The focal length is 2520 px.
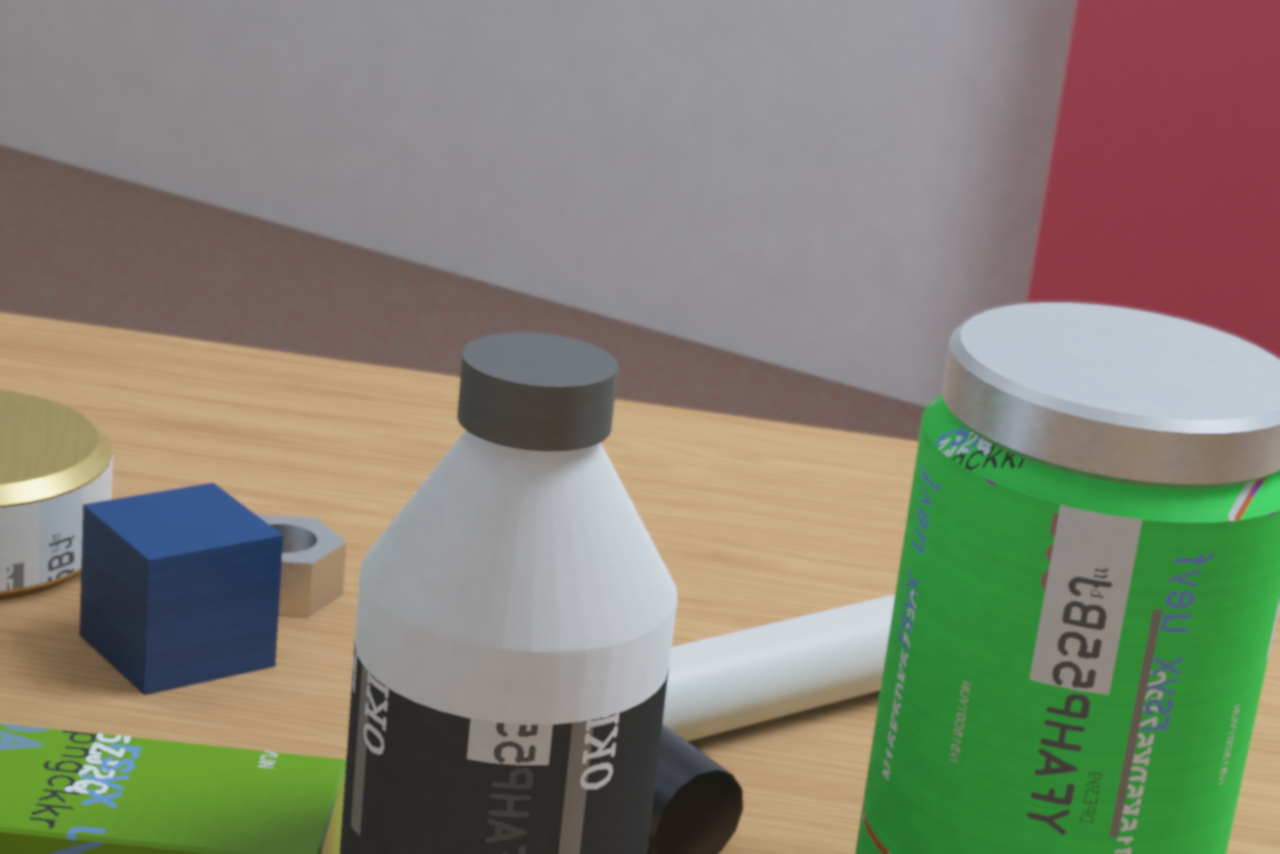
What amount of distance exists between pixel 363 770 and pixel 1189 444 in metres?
0.18

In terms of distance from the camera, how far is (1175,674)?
51.6 centimetres

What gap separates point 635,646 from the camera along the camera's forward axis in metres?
0.48

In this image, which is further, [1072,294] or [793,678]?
[1072,294]

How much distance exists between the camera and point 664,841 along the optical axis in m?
0.60

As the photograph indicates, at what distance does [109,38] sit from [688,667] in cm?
296.0

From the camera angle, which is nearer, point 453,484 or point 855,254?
point 453,484

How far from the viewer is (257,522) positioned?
67.6 cm

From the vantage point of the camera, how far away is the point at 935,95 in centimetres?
287.2

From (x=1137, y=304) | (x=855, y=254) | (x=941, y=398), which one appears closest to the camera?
(x=941, y=398)

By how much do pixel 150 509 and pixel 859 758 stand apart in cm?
20.1

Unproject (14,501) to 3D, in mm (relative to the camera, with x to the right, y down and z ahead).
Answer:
(-172, 20, 692)

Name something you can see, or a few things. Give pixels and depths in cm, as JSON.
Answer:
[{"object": "bottle", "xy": [512, 630], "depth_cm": 46.9}]

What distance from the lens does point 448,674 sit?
47.2cm

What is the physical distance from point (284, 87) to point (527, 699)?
2937 mm

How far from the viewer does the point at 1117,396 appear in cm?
50.9

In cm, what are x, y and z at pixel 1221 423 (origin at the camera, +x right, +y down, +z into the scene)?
(11.6, -0.1, 50.2)

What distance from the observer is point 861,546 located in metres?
0.80
